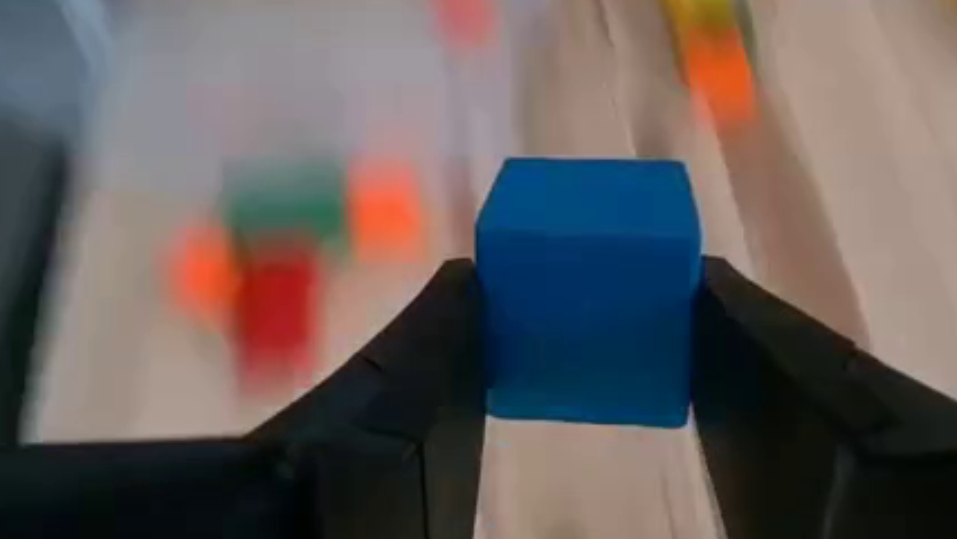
Compared with the orange block at <387, 207>, does the small blue block at <587, 227> need the focus ring turned more toward infinity? no
For the orange block at <387, 207> to have a larger x coordinate than the small blue block at <587, 227>, which way must the x-axis increase across the image: left or right? left
The gripper is over the orange block at <387, 207> and must go to the small blue block at <587, 227>. Which way across the image should it move, left or right? right
